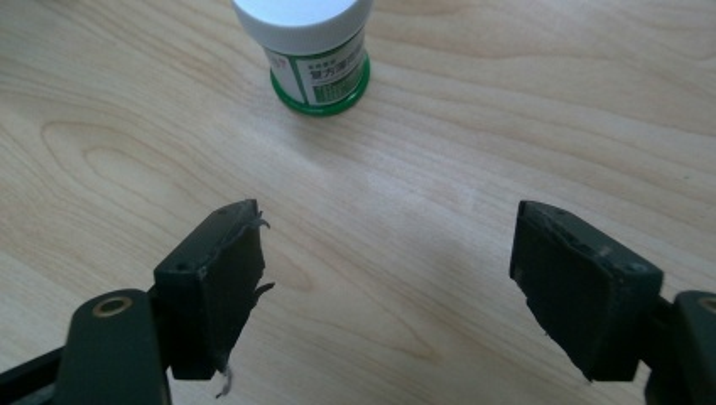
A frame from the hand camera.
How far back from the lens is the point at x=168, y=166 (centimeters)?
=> Roughly 14.0 centimeters from the viewpoint.
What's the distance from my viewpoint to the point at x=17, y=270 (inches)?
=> Roughly 5.2 inches.
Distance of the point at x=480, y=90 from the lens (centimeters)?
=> It's roughly 14.3 centimeters from the lens.
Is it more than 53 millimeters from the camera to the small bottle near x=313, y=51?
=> Yes.
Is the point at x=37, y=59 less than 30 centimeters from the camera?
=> Yes.
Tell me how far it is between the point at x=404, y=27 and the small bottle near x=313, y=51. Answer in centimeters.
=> ~6.6 centimeters
